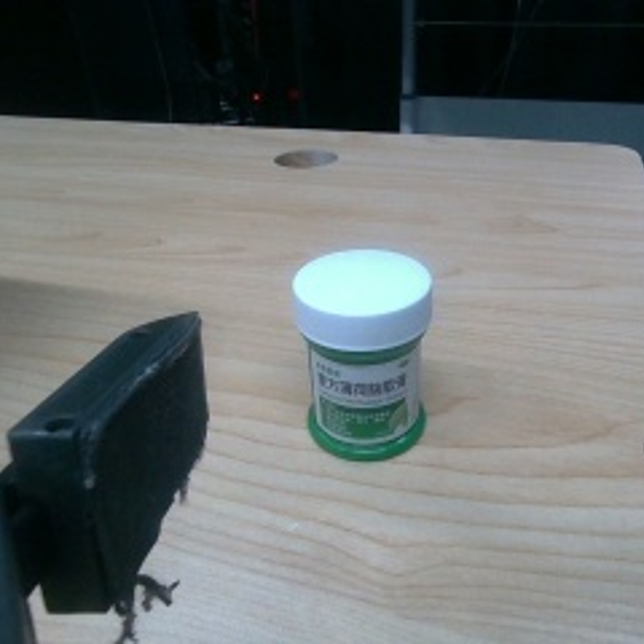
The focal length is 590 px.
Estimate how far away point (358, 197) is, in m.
0.383
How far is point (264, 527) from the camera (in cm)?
16.3
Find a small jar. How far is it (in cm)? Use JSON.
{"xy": [363, 288], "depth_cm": 16.8}
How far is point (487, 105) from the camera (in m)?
1.561
